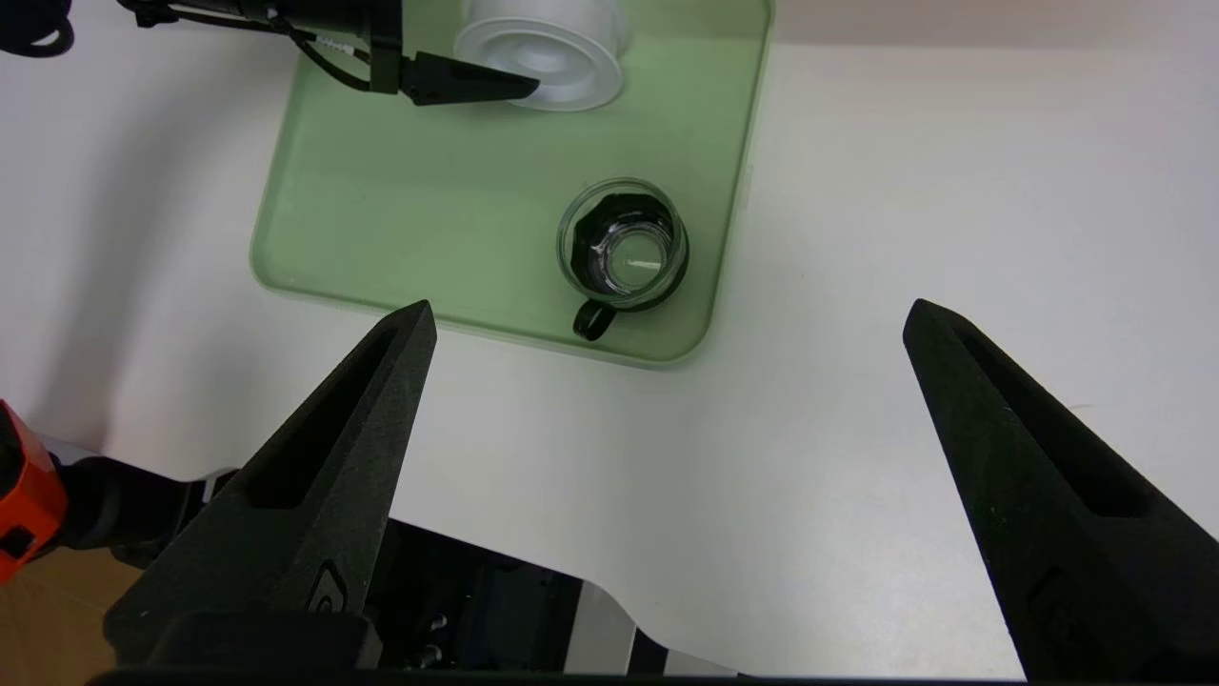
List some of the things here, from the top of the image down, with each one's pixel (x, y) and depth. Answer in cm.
- green tray: [387, 202]; 47.6 cm
- glass cup: [622, 243]; 41.3 cm

